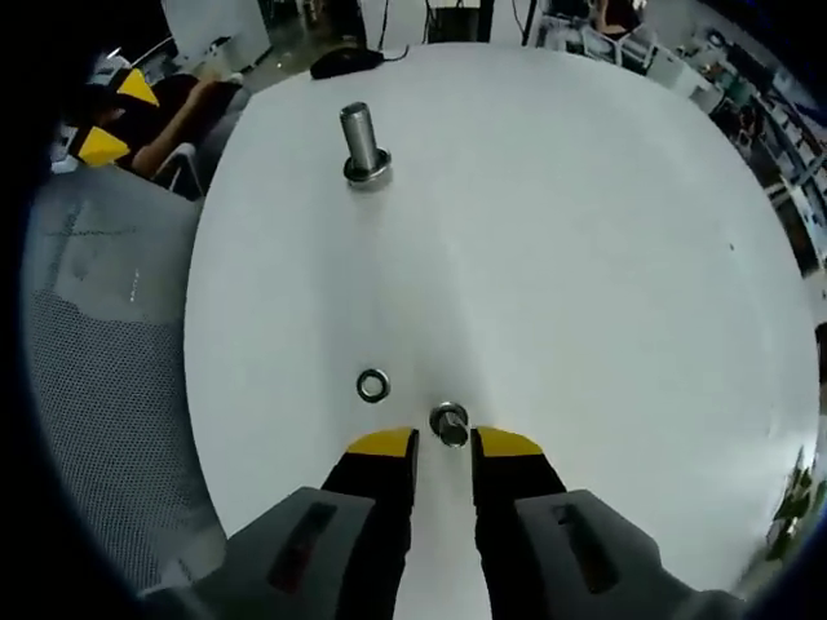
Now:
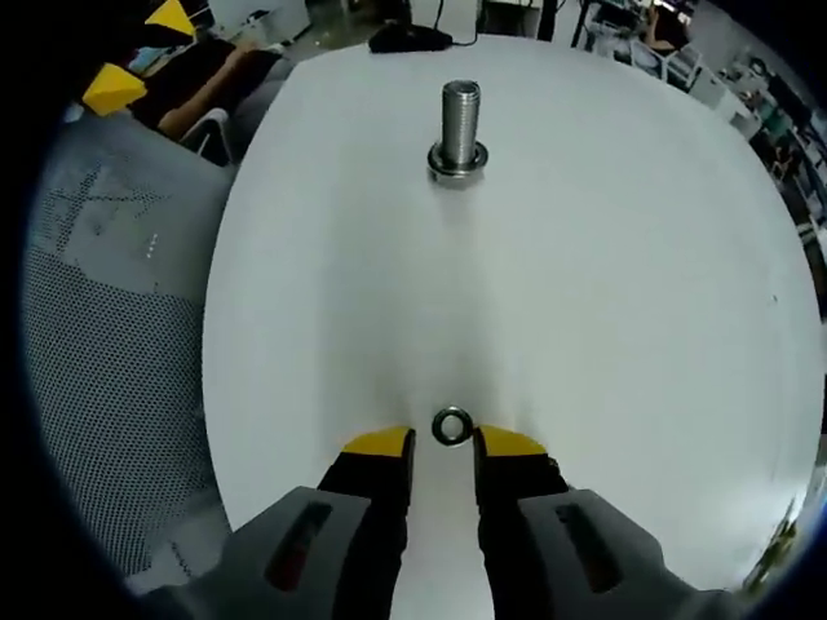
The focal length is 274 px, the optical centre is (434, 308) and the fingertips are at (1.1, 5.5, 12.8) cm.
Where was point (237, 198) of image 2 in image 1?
[205, 226]
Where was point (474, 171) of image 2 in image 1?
[380, 174]
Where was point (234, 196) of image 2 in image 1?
[203, 225]
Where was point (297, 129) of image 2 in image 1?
[251, 159]
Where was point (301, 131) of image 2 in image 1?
[254, 160]
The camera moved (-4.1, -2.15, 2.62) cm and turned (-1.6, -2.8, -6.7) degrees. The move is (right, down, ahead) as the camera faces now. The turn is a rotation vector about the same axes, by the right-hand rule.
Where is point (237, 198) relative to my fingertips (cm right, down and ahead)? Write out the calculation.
Same point in image 1: (205, 226)
Lens distortion: too large to triangulate
Estimated depth ≈ 17.0 cm
Right of the camera ≈ -16.5 cm
Down from the camera ≈ -9.2 cm
Offset = (right, down, depth) - fingertips = (-16.5, -9.2, 17.0) - (1.1, 5.5, 12.8) = (-17.6, -14.7, 4.2) cm
Between the fingers? no
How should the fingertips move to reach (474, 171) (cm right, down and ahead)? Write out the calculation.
Same point in image 1: (380, 174)
Lens distortion: too large to triangulate
Estimated depth ≈ 14.4 cm
Right of the camera ≈ 2.3 cm
Down from the camera ≈ -8.0 cm
Offset = (right, down, depth) - fingertips = (2.3, -8.0, 14.4) - (1.1, 5.5, 12.8) = (1.2, -13.5, 1.6) cm
Between the fingers? no
